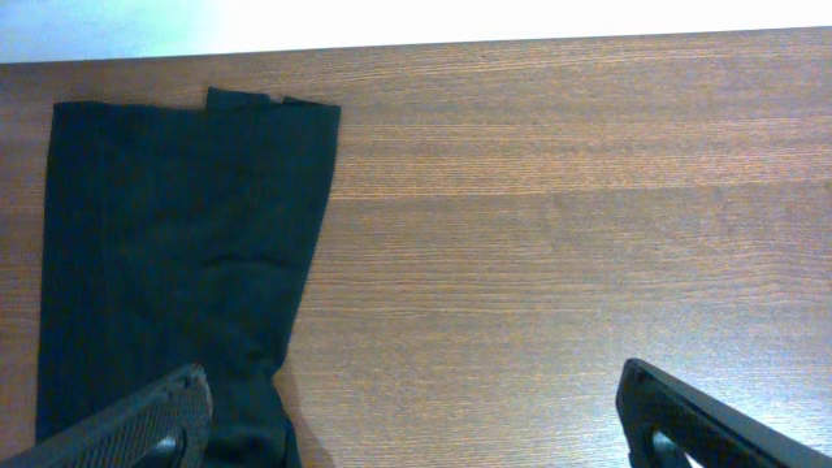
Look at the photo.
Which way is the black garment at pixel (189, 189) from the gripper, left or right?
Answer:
Measured against the claw, the black garment lies left.
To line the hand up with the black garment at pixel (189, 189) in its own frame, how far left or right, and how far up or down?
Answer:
To line the gripper up with the black garment at pixel (189, 189) in its own frame, it should move 20.5 cm to the left and 5.8 cm down.
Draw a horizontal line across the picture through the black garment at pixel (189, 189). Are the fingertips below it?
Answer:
Yes.
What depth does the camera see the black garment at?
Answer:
From the look of it, the black garment is 37.8 cm from the camera.
